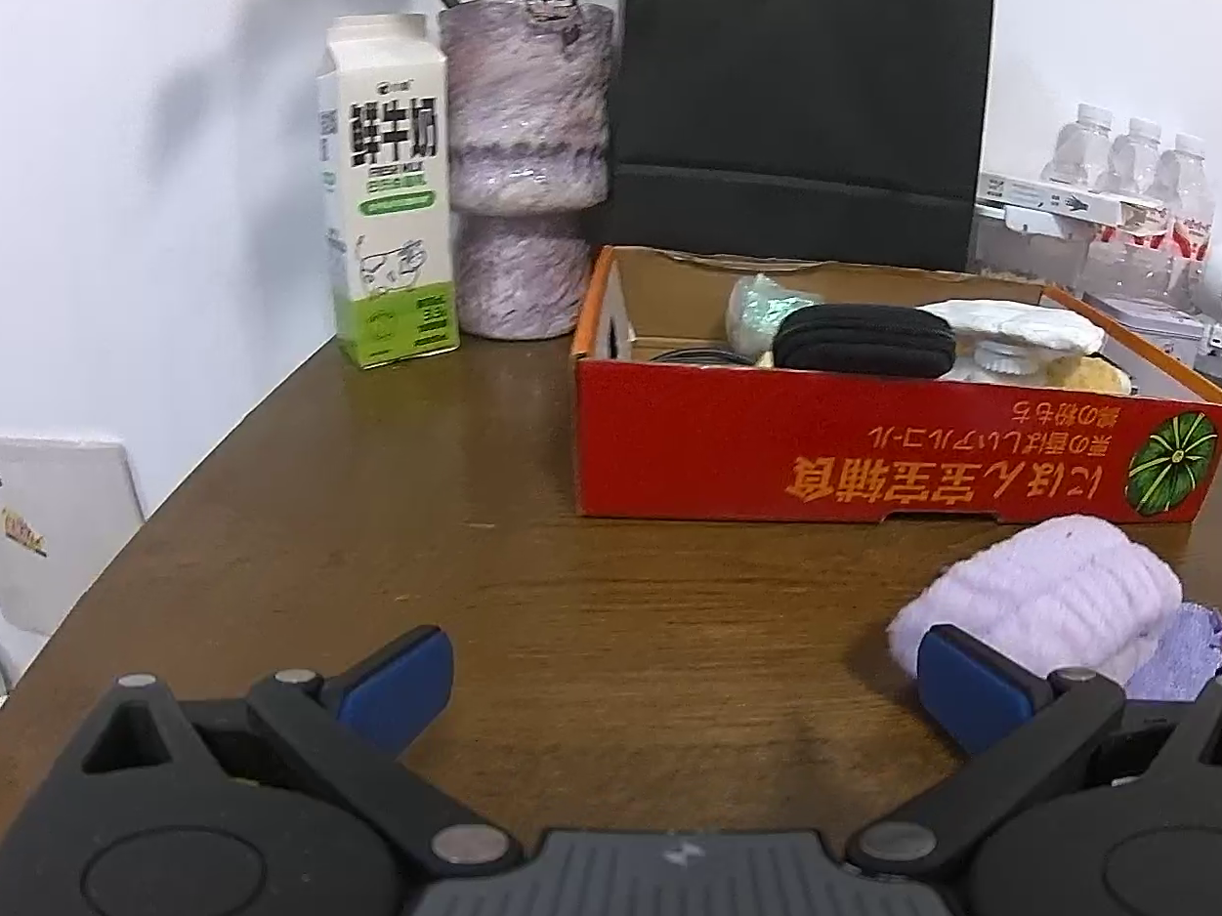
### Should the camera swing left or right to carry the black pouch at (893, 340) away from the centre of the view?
left

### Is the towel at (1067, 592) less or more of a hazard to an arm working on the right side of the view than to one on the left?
more

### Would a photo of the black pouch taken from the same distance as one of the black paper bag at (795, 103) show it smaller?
yes

